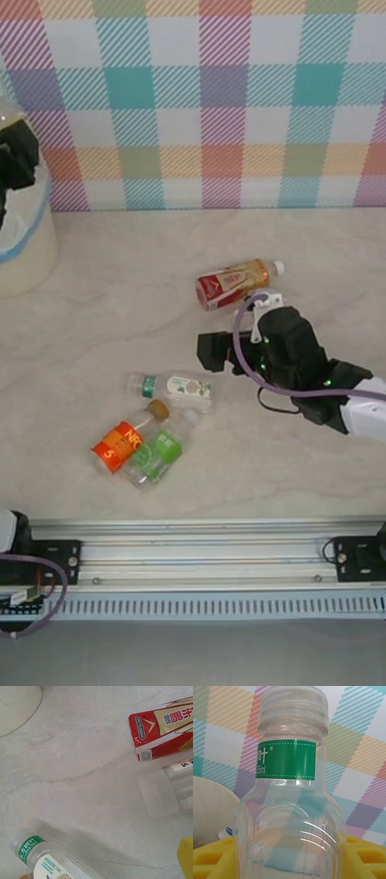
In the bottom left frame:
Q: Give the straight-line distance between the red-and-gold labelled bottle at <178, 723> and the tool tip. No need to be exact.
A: ~21 centimeters
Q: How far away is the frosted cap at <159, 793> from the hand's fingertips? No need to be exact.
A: ~14 centimeters
